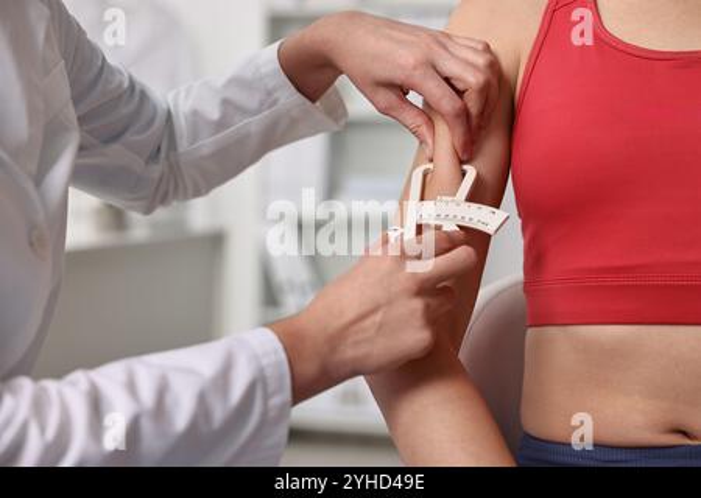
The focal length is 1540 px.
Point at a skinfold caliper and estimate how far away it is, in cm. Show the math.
Pixel: (447, 207)
Edge pixels: (407, 206), (508, 215)
Apparent span = √((508 − 407)² + (215 − 206)²) = 101 px
True span ≈ 7.5 cm
Distance from the camera = focal length × true span / apparent span = 1540 × 7.5 / 101 = 114.4 cm
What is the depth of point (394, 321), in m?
1.027
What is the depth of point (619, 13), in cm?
125.0
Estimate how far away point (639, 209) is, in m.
1.194
